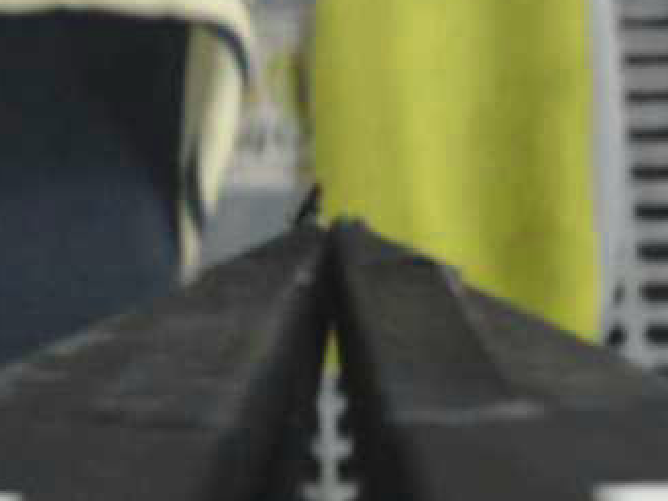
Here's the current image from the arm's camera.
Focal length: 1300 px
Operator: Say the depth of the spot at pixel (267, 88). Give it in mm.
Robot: About 374 mm
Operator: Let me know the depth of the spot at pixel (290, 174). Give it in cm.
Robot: About 36.7 cm
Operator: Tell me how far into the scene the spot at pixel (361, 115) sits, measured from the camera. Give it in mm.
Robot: About 352 mm
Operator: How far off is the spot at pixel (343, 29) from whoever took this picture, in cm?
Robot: About 35.4 cm
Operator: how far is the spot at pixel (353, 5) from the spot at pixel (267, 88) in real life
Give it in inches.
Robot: About 1.5 in
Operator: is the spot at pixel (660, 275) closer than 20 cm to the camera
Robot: No
